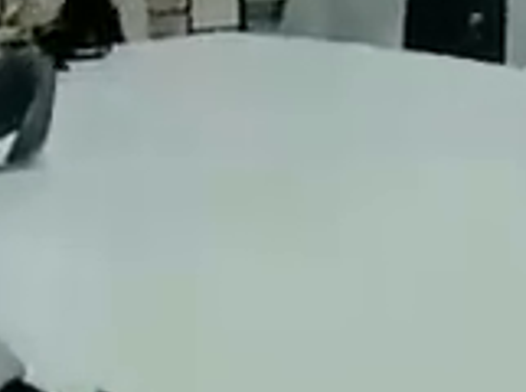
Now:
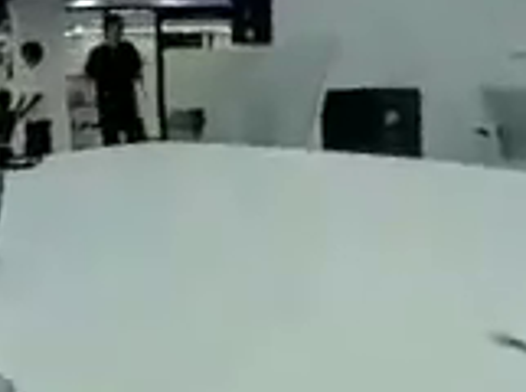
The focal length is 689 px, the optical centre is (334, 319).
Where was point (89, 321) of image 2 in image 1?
[136, 245]
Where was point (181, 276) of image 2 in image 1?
[239, 193]
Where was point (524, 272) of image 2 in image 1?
out of view
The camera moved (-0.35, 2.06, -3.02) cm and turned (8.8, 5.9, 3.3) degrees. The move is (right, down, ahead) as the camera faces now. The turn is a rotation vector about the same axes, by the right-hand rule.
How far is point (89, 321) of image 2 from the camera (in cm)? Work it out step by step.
Match in image 1: (136, 245)
Lens distortion: too large to triangulate
Estimated depth ~ 37.5 cm
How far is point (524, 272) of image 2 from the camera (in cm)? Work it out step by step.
Match in image 1: out of view, so can't triangulate
Estimated depth ~ 45.5 cm
